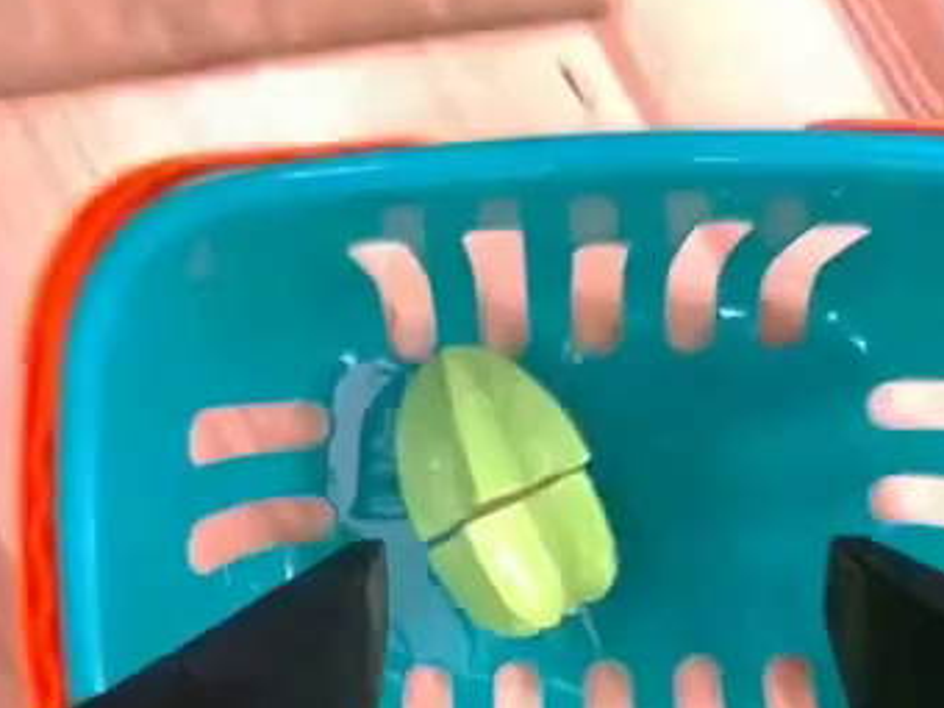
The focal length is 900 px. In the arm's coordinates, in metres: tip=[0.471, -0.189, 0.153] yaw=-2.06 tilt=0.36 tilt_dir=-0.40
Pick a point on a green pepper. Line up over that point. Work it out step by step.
Green pepper: pixel (490, 445)
Where the gripper would land: (594, 497)
Offset right in the picture ≈ -0.024 m
Offset up in the picture ≈ 0.012 m
Picture right, in the arm's axes = (cos(yaw), sin(yaw)) = (cos(-2.06), sin(-2.06)) = (-0.470, -0.883)
Picture up, in the arm's axes = (-sin(yaw), cos(yaw)) = (0.883, -0.470)
Move = offset right × picture right + offset up × picture up = -0.024 × (-0.470, -0.883) + 0.012 × (0.883, -0.470) = (0.022, 0.016) m
New position = tip + move = (0.471, -0.189) + (0.022, 0.016) = (0.493, -0.173) m
Length of the move = √(0.022² + 0.016²) = 0.027 m
Lined up before moving (within 0.02 m)? 0.027 ≥ 0.02, so no
